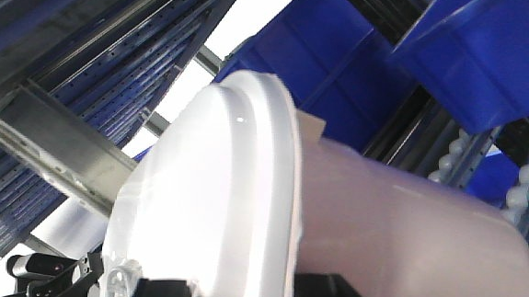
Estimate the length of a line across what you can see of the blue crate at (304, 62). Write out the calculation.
Actual size ~ 31.3 cm
Edge pixels: (265, 26), (377, 130)
Size in pixels = sqrt((377 - 265)**2 + (130 - 26)**2) = 153 px
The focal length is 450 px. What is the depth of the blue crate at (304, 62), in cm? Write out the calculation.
Distance from the camera = focal length * actual size / size in pixels = 450 * 31.3 / 153 = 92.1 cm
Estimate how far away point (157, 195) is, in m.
0.150
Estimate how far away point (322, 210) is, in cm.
12.5
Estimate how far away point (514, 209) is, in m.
0.592
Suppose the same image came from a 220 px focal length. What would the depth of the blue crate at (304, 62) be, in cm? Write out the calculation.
Distance from the camera = focal length * actual size / size in pixels = 220 * 31.3 / 153 = 45.0 cm
